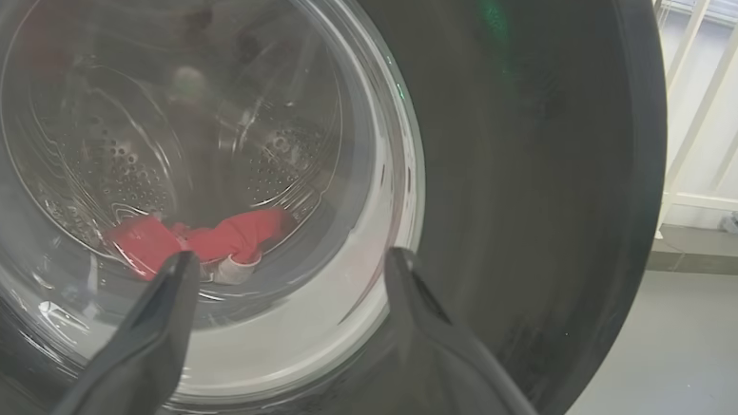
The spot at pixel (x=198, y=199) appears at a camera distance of 409 mm.
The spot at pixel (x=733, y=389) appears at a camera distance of 1102 mm.
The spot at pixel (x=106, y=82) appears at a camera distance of 343 mm.
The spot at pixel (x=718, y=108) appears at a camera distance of 1678 mm.
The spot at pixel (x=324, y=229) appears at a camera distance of 400 mm.
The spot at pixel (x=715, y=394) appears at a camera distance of 1072 mm.
